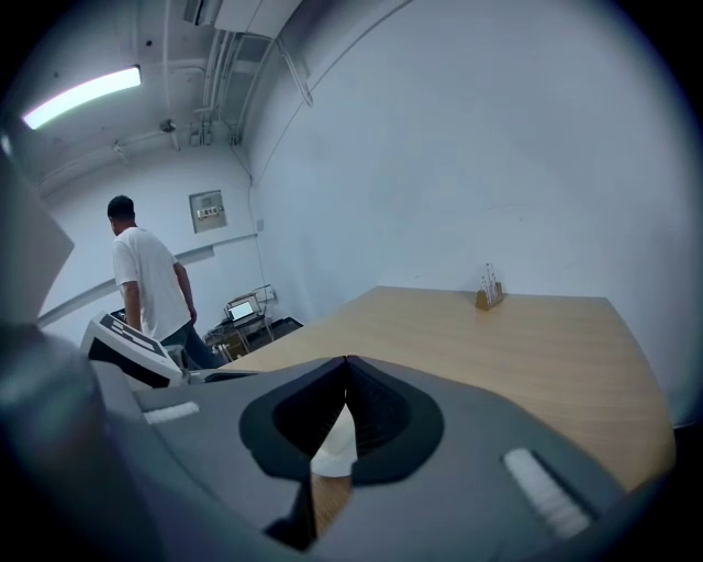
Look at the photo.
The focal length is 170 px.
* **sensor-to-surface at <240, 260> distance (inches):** 74.0
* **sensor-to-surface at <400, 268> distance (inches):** 29.1
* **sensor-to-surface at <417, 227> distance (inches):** 24.2
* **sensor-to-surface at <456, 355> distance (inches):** 12.2
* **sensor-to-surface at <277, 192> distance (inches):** 54.2
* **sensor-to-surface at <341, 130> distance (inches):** 26.8
